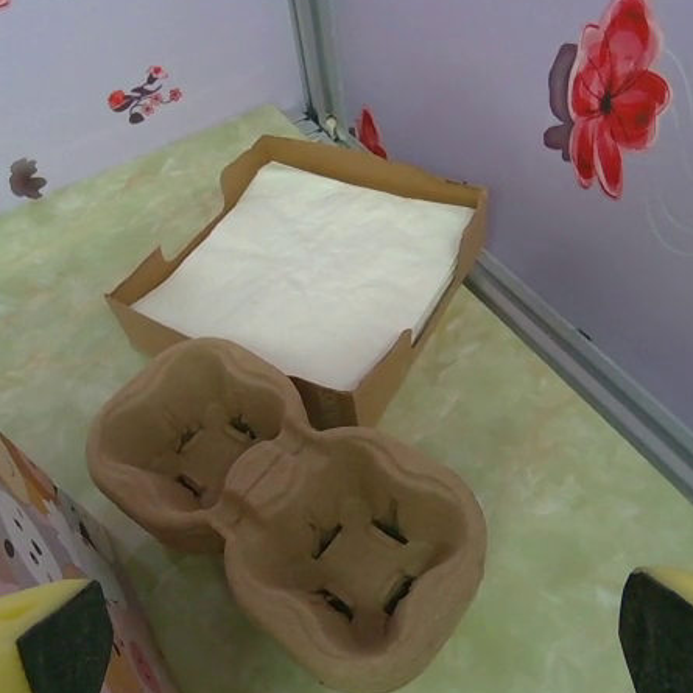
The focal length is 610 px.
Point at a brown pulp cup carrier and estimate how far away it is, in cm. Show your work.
Location: (351, 539)
Endpoints: (227, 580), (359, 426)
Span in pixels = √((359 − 227)² + (580 − 426)²) = 203 px
Physical span ≈ 9.5 cm
Depth = focal length × physical span ÷ span in pixels = 610 × 9.5 ÷ 203 = 28.5 cm
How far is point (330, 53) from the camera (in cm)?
62.1
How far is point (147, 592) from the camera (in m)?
0.347
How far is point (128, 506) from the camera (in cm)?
30.1
